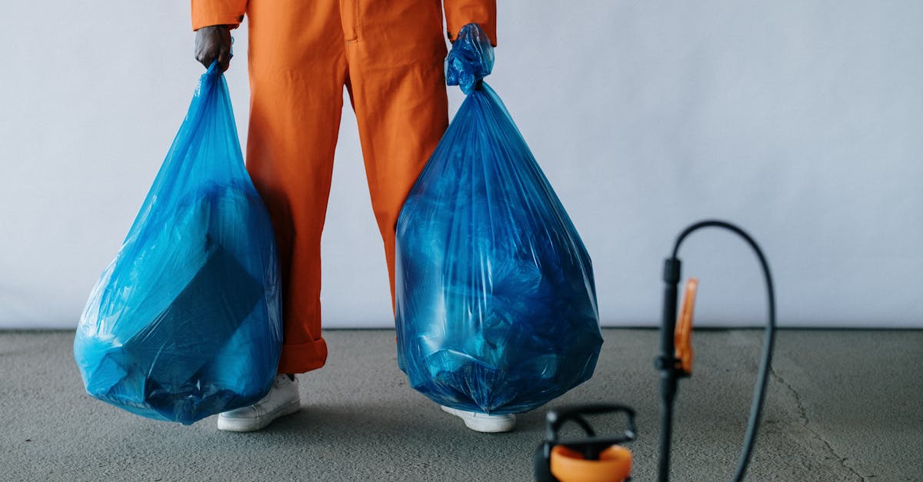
What length does the blue plastic trash bag seen at column 490, row 267 have? Reply in plain English.
Around 0.80 metres, longest side.

how far away is the white sneaker sole seen at column 255, row 420 from the camera in this shot
Reply in plain English.
Its depth is about 2.80 metres.

Estimate the blue plastic trash bag seen at column 490, row 267's real width, not how big it looks in the image. Reply in plain English.
It's about 0.40 metres across.

quick check: the blue plastic trash bag seen at column 490, row 267 or the orange and black device on floor seen at column 671, row 370 closer to cam? Reply in plain English.
It looks like the orange and black device on floor is nearer.

What's the actual width across the orange and black device on floor seen at column 671, row 370? Reply in plain English.
roughly 0.21 metres

